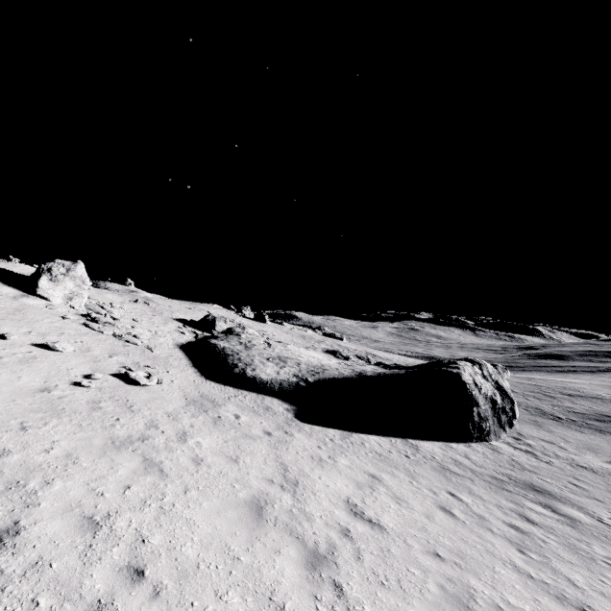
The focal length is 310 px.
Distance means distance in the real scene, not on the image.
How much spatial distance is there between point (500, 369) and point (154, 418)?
2683 cm

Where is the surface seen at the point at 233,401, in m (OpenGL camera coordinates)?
(-3.60, -4.85, -15.38)

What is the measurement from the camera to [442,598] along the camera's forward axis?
5373mm

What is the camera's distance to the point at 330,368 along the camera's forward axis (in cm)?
2273

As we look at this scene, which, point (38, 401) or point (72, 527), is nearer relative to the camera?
point (72, 527)

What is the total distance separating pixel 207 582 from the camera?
178 inches

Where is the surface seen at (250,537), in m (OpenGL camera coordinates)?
(-1.04, -4.37, -5.75)

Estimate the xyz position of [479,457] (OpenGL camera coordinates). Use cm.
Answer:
(926, -817, -1634)

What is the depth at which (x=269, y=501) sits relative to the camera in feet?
23.4

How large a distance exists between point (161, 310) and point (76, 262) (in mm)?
11707

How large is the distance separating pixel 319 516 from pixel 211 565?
2972 mm

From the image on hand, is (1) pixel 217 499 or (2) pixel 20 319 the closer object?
(1) pixel 217 499

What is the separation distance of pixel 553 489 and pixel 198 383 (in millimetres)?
17149

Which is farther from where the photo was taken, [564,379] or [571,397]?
[564,379]

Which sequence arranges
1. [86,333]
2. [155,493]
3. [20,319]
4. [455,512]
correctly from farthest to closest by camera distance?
[86,333], [20,319], [455,512], [155,493]

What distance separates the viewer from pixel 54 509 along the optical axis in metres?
5.19

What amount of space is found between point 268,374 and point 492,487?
12.5 metres

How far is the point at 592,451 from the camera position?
19949 millimetres

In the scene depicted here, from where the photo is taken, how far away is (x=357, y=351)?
57.0 metres

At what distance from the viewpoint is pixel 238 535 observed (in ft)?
18.8

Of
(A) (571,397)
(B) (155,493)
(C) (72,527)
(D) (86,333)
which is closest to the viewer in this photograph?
(C) (72,527)

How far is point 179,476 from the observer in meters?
7.25

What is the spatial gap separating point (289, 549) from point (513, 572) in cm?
510
